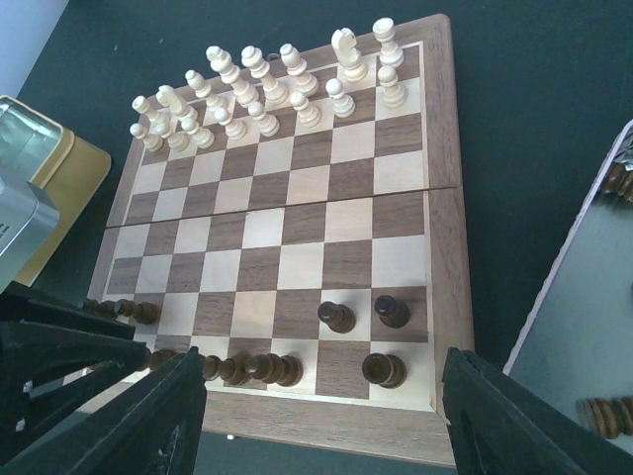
the dark pawn seen at <383, 370> axial distance ahead of gripper ... 5.9 cm
left or right from the gripper to the board seen at <233, 235> ... Left
the dark pawn seen at <383, 370> side relative to gripper (left/right) ... Right
the board seen at <233, 235> forward separation from fingertips along the gripper's axis ... 17.5 cm
